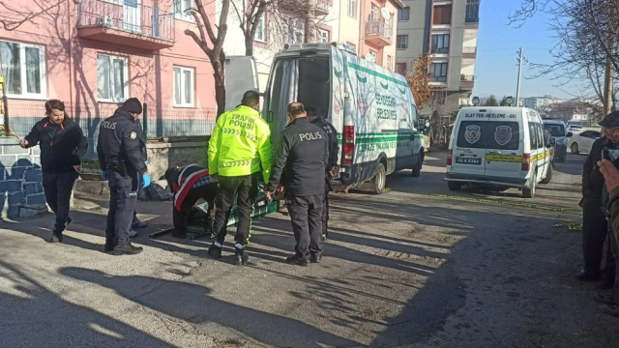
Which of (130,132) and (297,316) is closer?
(297,316)

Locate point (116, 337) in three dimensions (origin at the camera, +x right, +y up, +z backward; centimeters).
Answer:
(-149, -127, -363)

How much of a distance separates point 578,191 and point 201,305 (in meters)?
12.0

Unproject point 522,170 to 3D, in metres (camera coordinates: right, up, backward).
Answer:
(4.80, 0.08, -10.58)

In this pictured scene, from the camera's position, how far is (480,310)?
4.40 m

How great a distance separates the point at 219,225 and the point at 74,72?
1147 cm

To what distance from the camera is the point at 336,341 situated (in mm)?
3697

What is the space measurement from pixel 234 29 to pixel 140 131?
608 inches

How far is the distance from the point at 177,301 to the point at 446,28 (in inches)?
1946

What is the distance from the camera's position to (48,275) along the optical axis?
16.3 feet

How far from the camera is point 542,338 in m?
3.86

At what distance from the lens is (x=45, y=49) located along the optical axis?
45.6 feet

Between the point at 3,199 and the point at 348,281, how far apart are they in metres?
5.74

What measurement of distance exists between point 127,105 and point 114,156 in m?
0.67

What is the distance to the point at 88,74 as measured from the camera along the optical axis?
14.9 meters

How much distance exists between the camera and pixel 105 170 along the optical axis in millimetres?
5773

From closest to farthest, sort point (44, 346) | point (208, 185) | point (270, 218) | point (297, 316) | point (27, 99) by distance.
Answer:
1. point (44, 346)
2. point (297, 316)
3. point (208, 185)
4. point (270, 218)
5. point (27, 99)

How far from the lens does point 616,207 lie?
7.68 ft

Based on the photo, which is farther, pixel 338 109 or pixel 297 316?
pixel 338 109

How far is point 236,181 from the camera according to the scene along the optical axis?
5.47m

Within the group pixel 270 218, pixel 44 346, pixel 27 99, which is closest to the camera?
pixel 44 346

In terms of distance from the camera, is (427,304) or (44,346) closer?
(44,346)

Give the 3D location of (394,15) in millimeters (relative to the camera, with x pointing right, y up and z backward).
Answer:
(6886, 12868, -38250)
